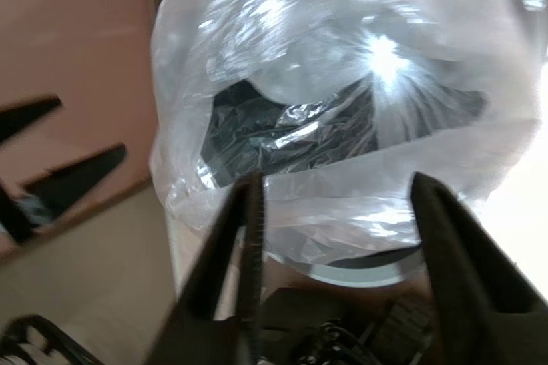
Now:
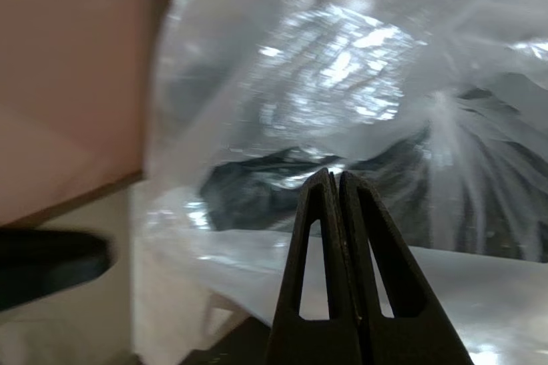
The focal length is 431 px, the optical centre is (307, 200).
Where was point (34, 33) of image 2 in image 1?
[70, 58]
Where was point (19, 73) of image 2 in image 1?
[62, 94]
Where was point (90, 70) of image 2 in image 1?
[119, 84]
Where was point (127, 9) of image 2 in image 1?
[144, 26]
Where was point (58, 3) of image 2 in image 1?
[87, 29]
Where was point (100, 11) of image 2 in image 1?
[122, 31]
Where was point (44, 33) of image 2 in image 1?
[78, 56]
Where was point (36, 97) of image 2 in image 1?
[78, 113]
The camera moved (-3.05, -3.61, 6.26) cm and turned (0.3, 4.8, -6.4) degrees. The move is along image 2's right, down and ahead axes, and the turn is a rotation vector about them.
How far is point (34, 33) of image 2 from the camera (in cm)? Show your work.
In image 1: (70, 58)
Lens distortion: small
Without the rotation = (70, 58) rotated by (-0.3, -4.8, 6.4) degrees = (40, 25)
Disparity in y = 25 − 33 = -8 px, too small to triangulate
Depth ≈ 50.5 cm
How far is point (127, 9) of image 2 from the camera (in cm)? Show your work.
In image 1: (144, 26)
Lens distortion: small
Without the rotation = (144, 26) rotated by (-0.3, -4.8, 6.4) degrees = (123, 3)
Disparity in y = 3 − 9 = -6 px, too small to triangulate
Depth ≈ 57.1 cm
